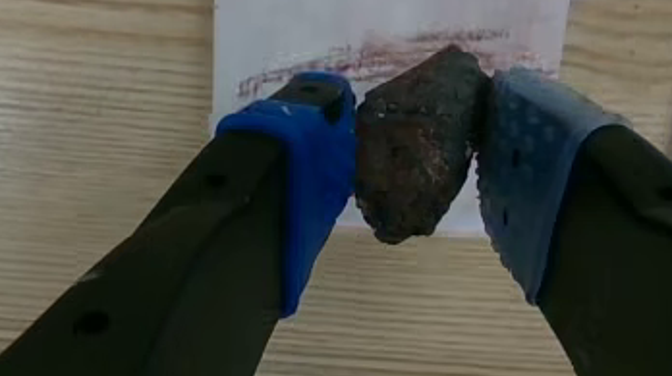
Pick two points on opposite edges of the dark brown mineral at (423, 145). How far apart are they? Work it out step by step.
Real size ≈ 2.2 cm
Edges: (355, 128), (471, 157)
Size in pixels = √((471 − 355)² + (157 − 128)²) = 120 px
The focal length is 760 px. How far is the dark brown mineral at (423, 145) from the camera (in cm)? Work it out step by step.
Depth = focal length × real size ÷ size in pixels = 760 × 2.2 ÷ 120 = 13.9 cm
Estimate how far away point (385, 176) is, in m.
0.139
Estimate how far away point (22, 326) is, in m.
0.163
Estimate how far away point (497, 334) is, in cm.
16.4
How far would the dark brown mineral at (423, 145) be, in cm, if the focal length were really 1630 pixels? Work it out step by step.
Depth = focal length × real size ÷ size in pixels = 1630 × 2.2 ÷ 120 = 29.9 cm
